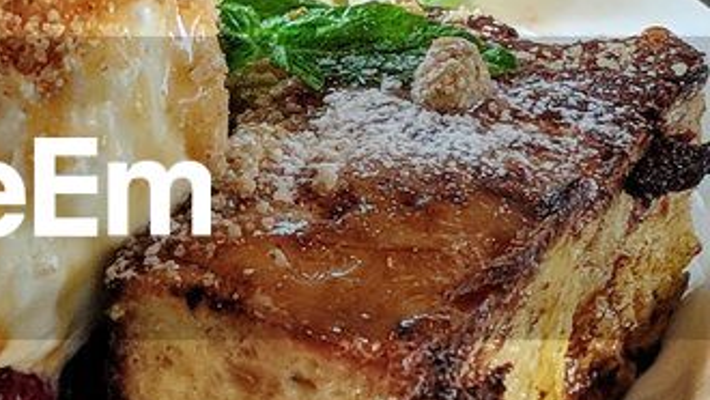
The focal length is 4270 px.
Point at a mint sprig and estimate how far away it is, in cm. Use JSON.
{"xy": [328, 33], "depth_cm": 46.5}
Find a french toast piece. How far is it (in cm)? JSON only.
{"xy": [396, 325], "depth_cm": 41.8}
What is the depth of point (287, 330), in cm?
41.9
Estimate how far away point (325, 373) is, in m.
0.417
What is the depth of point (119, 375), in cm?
43.6
